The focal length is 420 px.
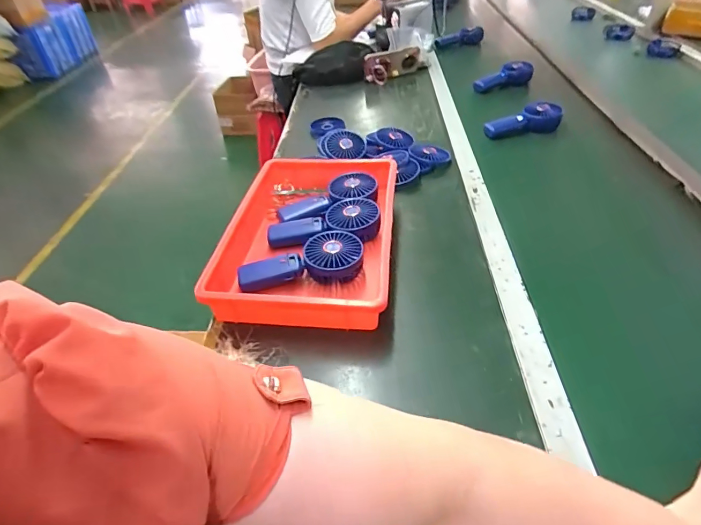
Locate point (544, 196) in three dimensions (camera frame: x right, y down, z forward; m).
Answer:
(0.510, -0.174, 1.098)

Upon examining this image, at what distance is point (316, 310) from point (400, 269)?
0.185 m

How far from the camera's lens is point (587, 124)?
0.990m

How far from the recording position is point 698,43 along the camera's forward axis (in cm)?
148.4

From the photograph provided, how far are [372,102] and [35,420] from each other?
121.9 cm

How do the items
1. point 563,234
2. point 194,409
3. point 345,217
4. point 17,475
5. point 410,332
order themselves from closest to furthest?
point 17,475
point 194,409
point 410,332
point 345,217
point 563,234

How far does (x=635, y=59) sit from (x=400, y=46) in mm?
810

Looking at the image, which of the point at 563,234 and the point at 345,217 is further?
the point at 563,234

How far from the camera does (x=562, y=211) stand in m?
1.105

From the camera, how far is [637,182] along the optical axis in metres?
0.961

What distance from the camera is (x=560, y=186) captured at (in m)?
1.063

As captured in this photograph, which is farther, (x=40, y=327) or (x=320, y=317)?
(x=320, y=317)

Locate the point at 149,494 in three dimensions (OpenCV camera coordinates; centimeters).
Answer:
(-8.1, 9.3, 16.8)

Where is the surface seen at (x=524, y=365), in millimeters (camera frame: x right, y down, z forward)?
(209, 124, 501)

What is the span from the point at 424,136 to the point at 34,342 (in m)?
0.925

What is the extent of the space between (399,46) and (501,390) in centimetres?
115.2

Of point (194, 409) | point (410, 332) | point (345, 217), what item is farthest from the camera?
point (345, 217)

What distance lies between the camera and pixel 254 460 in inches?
8.27

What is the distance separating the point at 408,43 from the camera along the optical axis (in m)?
1.301

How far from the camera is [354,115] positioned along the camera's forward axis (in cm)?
118.1

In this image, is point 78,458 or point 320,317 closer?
point 78,458

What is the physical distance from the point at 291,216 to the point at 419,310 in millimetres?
277

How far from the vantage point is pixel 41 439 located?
155 millimetres
